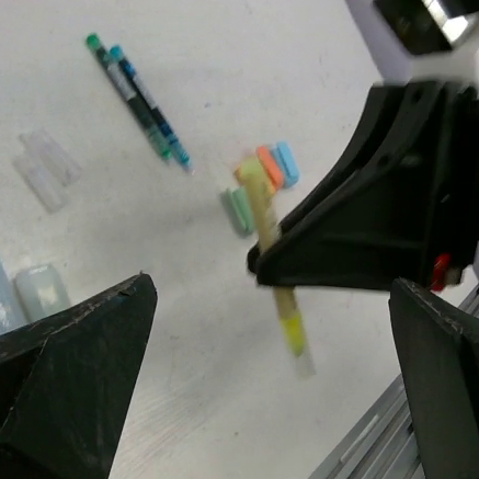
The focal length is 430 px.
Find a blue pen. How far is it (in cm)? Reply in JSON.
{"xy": [178, 149], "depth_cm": 36.6}
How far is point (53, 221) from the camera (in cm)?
28.3
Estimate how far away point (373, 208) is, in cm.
20.2
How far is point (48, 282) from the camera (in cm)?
26.3
